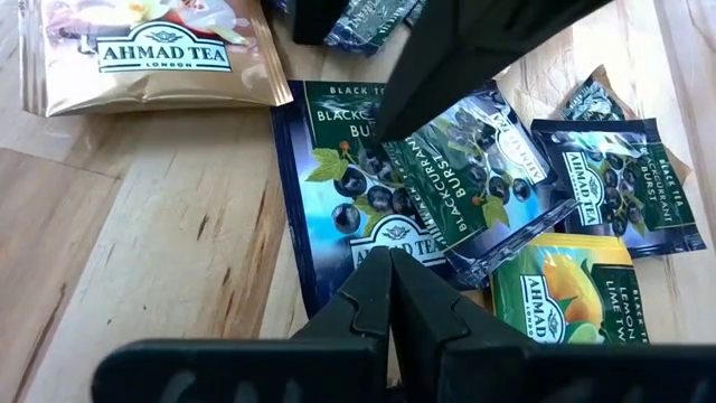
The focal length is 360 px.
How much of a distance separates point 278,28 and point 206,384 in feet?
0.442

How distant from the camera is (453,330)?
61 millimetres

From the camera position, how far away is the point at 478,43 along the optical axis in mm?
77

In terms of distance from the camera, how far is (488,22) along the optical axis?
0.072m

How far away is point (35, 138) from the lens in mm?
99

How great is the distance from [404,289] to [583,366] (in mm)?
47

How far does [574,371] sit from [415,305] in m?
0.038

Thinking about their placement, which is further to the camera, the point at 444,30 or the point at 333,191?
the point at 333,191

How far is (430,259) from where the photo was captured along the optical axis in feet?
0.373

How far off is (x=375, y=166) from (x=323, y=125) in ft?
0.073

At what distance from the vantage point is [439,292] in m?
0.075

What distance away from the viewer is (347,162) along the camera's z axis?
120 mm

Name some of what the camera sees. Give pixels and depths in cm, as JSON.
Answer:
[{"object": "navy blackcurrant sachet", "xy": [335, 242], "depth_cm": 10.9}]

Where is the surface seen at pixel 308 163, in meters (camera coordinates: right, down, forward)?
(-0.017, -0.013, 0.117)

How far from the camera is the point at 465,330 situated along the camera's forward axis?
60 mm

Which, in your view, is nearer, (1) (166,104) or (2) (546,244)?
(1) (166,104)

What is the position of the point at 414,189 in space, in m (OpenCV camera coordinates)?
(0.017, -0.005, 0.118)

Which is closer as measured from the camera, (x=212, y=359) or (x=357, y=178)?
(x=212, y=359)
